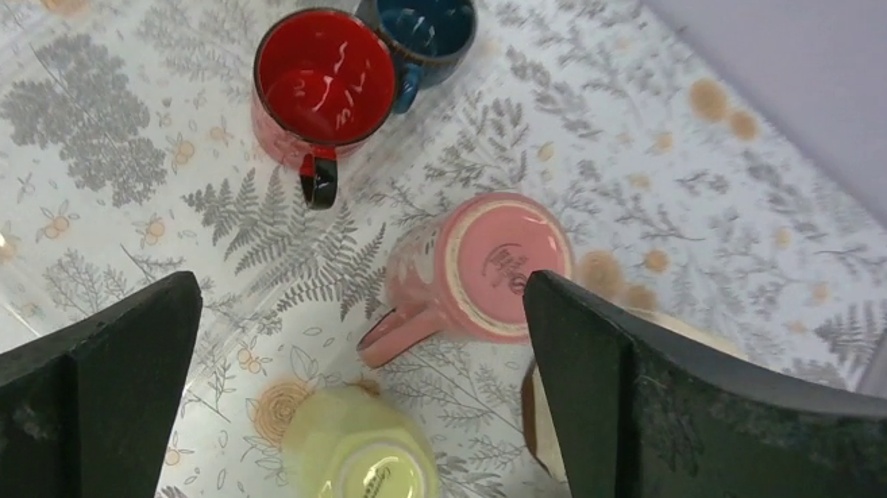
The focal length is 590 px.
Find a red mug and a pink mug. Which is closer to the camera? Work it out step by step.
Red mug: at (324, 83), depth ~ 42.0 cm
Pink mug: at (484, 271), depth ~ 32.4 cm
Comparison: 32.4 < 42.0
Closer to the camera: pink mug
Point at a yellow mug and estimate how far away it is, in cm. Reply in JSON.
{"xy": [369, 475], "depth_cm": 29.4}
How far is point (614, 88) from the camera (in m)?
0.50
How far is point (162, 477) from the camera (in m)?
0.37
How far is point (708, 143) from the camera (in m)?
0.52
